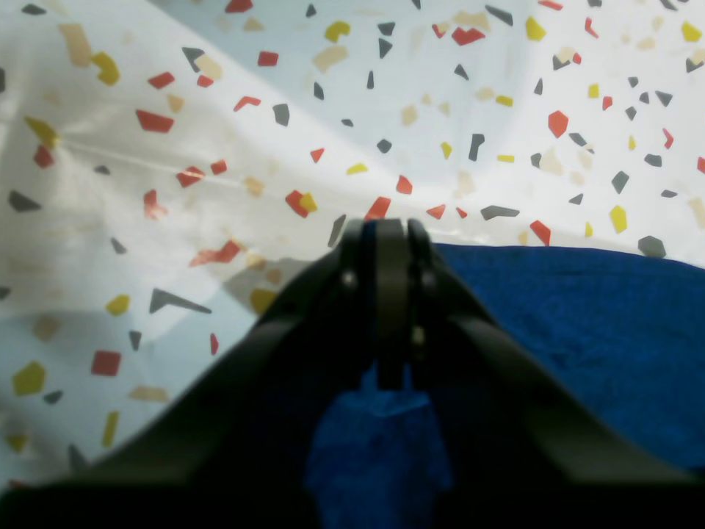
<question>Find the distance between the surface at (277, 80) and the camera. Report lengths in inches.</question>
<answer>~7.3 in</answer>
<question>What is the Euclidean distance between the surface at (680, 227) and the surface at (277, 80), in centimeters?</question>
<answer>~22.2 cm</answer>
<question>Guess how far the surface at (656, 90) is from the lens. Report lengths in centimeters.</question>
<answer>~20.9 cm</answer>
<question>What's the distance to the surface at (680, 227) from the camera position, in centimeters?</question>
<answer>~20.5 cm</answer>
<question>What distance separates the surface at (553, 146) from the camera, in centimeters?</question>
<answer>~19.9 cm</answer>
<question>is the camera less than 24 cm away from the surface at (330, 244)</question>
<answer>yep</answer>
